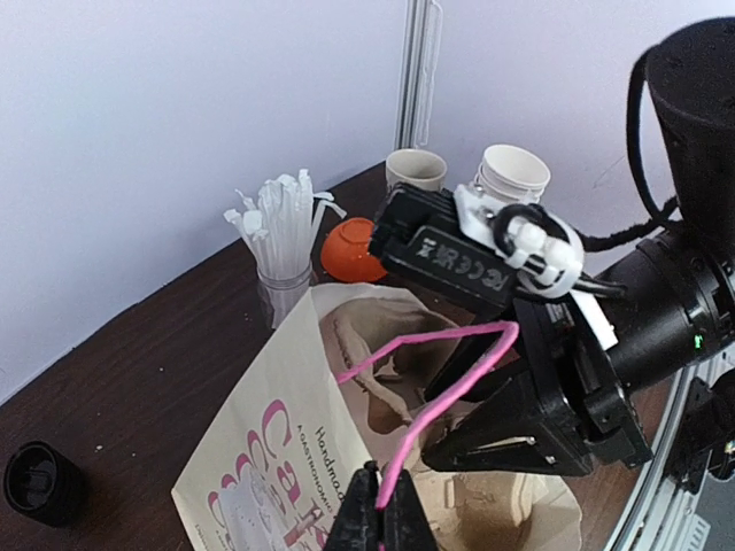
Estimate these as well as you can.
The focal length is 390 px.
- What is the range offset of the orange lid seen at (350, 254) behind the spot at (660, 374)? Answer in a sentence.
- The orange lid seen at (350, 254) is 17.1 in farther back.
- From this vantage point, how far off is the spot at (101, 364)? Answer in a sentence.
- That's 17.6 in.
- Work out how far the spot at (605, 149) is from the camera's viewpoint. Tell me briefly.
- 21.0 in.
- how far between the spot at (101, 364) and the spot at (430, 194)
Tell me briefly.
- Approximately 21.3 in.
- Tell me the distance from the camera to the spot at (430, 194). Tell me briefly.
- Close to 4.9 in.
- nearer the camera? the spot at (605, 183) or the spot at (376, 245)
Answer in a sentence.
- That's the spot at (376, 245).
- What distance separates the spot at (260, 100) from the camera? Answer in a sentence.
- It's 20.3 in away.
